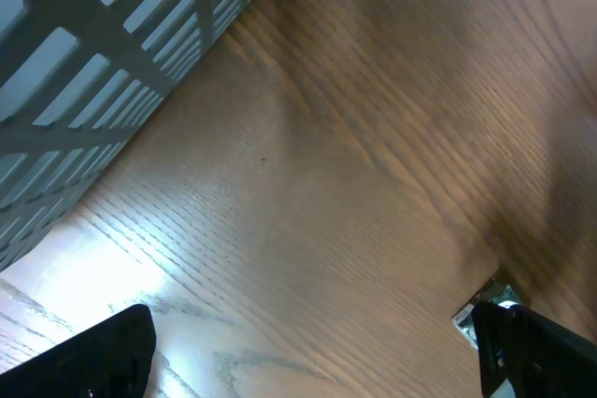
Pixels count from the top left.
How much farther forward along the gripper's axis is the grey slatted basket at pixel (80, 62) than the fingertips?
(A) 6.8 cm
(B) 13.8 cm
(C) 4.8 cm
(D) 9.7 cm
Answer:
C
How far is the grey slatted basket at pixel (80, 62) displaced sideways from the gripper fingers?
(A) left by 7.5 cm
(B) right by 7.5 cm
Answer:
A
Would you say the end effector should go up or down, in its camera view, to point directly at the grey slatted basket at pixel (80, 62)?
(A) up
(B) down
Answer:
A
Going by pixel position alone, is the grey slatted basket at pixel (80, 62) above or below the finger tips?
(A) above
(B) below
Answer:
A
